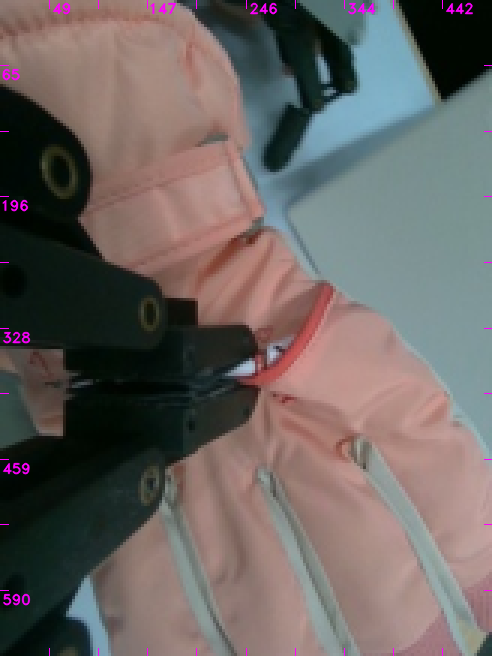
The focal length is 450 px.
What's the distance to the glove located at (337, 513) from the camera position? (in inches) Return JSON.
{"answer_in": 3.7}

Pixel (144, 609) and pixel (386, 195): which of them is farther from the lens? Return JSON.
{"answer": "pixel (386, 195)"}

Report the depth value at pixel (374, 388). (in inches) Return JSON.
{"answer_in": 3.8}

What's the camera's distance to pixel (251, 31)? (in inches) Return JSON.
{"answer_in": 12.1}

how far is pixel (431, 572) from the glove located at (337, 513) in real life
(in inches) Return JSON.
{"answer_in": 1.0}

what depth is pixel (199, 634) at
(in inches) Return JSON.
{"answer_in": 3.8}

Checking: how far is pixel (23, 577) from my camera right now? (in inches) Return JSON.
{"answer_in": 1.8}

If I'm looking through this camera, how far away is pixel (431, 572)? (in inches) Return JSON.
{"answer_in": 3.8}

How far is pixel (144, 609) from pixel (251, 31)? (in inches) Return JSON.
{"answer_in": 13.4}

